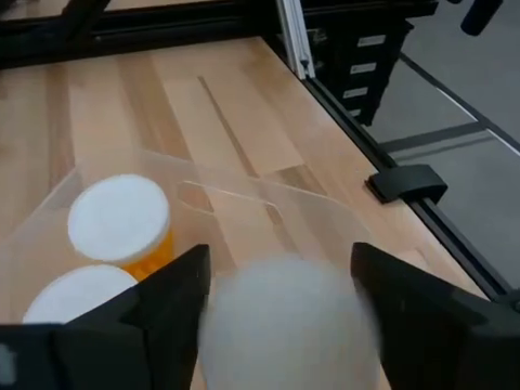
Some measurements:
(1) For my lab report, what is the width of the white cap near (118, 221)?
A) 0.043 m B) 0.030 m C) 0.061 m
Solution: A) 0.043 m
